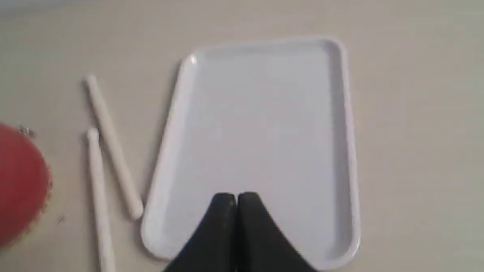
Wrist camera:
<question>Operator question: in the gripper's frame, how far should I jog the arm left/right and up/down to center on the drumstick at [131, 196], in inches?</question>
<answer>4.1 inches left, 6.1 inches down</answer>
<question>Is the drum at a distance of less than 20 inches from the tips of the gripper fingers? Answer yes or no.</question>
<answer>yes</answer>
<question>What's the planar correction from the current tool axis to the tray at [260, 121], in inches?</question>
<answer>1.2 inches right, 3.4 inches down</answer>
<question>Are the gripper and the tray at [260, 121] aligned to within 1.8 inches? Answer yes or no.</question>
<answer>no</answer>
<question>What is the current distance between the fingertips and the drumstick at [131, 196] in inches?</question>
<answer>approximately 12.7 inches</answer>
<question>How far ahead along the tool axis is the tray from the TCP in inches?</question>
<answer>approximately 11.7 inches</answer>
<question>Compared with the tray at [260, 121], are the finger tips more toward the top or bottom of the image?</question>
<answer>bottom</answer>
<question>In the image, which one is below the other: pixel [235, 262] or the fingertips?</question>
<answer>pixel [235, 262]</answer>
